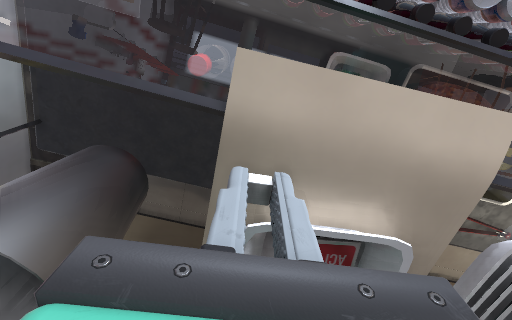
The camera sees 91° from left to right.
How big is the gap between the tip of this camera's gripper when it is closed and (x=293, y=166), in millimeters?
58

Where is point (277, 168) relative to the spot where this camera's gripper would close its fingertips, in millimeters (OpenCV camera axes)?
(16, -8, 50)

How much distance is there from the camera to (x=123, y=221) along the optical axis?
168mm

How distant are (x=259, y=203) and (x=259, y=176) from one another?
1.7 centimetres

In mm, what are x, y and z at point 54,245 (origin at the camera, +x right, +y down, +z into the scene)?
(-91, 38, 114)

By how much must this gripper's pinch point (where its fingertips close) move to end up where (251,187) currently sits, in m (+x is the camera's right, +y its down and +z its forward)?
(-0.005, 0.002, -0.011)

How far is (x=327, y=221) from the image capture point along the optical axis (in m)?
0.237

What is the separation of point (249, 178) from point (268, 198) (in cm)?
1.7

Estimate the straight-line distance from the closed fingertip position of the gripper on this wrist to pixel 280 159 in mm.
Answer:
52

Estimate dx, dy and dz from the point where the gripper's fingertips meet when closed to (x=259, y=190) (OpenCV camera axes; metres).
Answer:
(0.000, 0.004, -0.010)

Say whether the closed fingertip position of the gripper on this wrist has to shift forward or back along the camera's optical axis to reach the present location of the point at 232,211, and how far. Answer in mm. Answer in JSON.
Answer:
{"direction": "back", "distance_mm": 50}

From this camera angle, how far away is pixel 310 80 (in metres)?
0.192

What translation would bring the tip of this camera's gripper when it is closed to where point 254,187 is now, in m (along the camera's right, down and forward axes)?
(-0.003, 0.002, -0.011)

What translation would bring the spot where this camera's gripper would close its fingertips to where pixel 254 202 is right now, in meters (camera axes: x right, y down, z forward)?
(-0.003, 0.012, -0.006)

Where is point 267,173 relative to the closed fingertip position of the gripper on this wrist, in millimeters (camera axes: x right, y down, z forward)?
(8, -3, 53)

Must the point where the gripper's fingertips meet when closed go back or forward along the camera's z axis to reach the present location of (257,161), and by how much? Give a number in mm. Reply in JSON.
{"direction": "forward", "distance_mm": 48}

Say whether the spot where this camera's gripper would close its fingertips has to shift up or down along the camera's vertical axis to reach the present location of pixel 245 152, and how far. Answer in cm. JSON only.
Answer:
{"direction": "up", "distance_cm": 2.1}

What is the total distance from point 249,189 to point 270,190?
1.3cm

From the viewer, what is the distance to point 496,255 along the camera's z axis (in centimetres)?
22.8

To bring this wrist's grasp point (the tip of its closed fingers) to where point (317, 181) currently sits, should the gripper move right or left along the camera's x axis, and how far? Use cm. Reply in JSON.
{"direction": "right", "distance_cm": 5.1}
